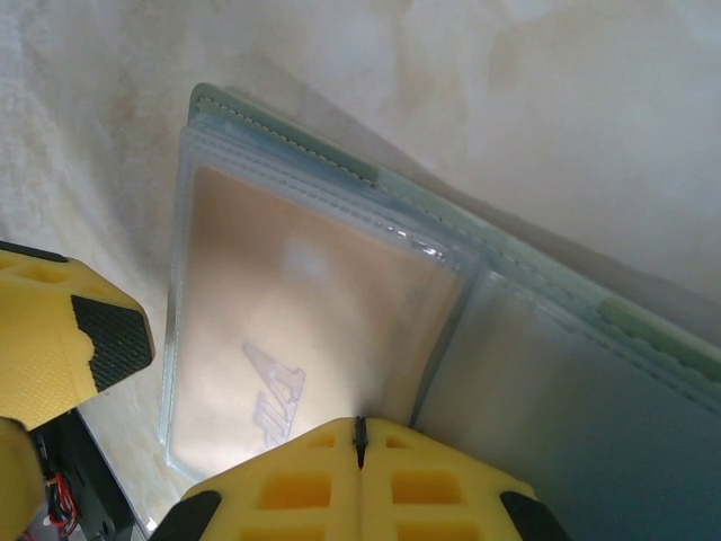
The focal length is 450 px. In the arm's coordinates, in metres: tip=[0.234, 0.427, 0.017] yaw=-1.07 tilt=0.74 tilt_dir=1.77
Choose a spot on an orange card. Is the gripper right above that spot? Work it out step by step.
Orange card: at (304, 328)
Spot straight below the gripper: (382, 429)
Offset right in the picture ≈ -0.013 m
Offset up in the picture ≈ 0.023 m
Picture right, in the arm's axes = (cos(yaw), sin(yaw)) = (cos(-1.07), sin(-1.07)) = (0.480, -0.877)
Picture up, in the arm's axes = (-sin(yaw), cos(yaw)) = (0.877, 0.480)
Move = offset right × picture right + offset up × picture up = -0.013 × (0.480, -0.877) + 0.023 × (0.877, 0.480) = (0.014, 0.022) m
Target = tip + move = (0.234, 0.427) + (0.014, 0.022) = (0.248, 0.449) m
Distance to move = √(0.014² + 0.022²) = 0.026 m
Lined up (within 0.02 m)? 0.026 ≥ 0.02, so no
